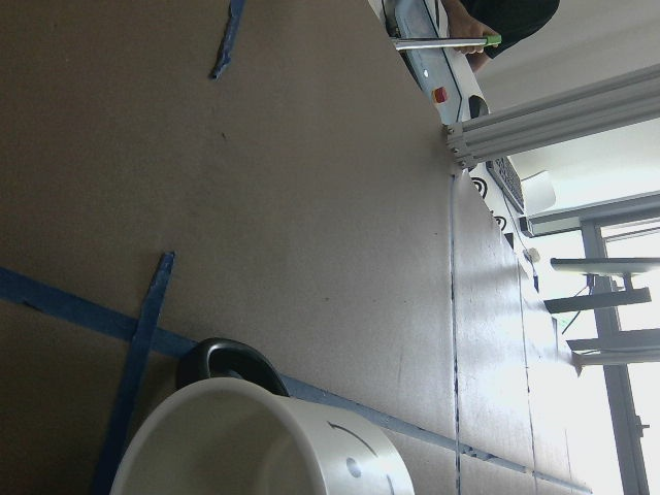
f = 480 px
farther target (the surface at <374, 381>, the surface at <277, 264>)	The surface at <374, 381>
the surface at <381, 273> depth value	408 mm
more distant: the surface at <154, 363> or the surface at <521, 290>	The surface at <521, 290>
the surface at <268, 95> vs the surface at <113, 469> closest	The surface at <113, 469>
